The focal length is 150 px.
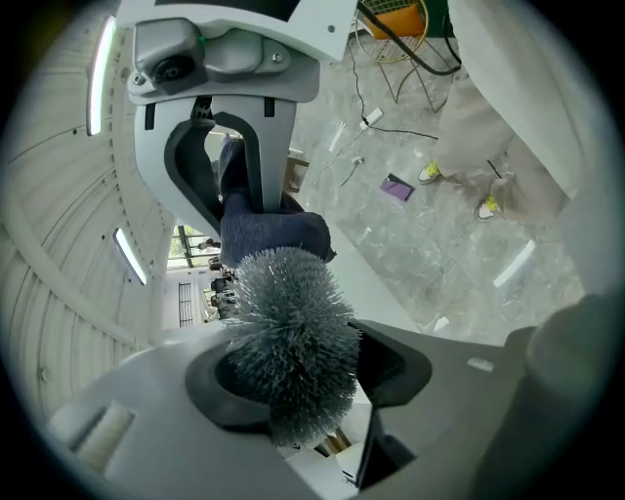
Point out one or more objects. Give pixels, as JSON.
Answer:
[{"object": "toilet brush", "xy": [288, 321]}]

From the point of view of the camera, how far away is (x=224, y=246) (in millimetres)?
93
